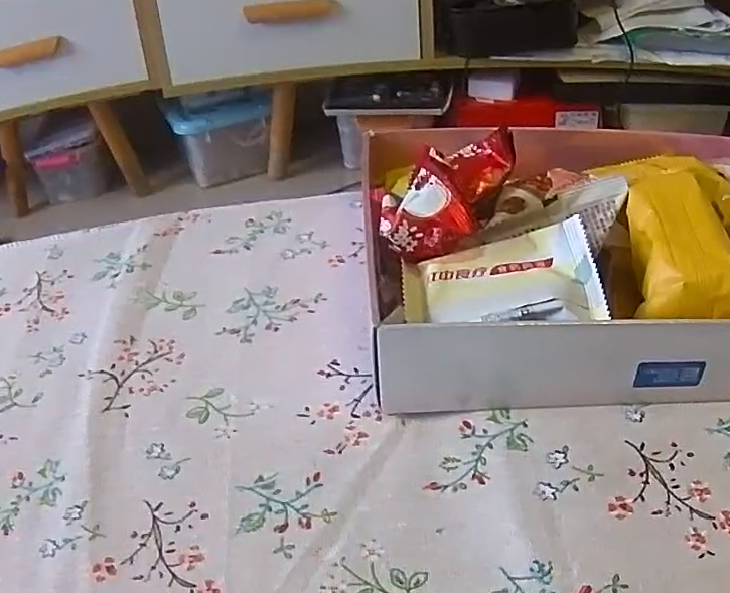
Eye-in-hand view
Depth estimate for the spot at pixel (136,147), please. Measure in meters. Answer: 1.204 meters
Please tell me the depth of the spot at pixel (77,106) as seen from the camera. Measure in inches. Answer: 45.2 inches
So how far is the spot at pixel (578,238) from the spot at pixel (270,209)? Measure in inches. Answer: 8.5 inches
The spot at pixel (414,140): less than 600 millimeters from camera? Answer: Yes
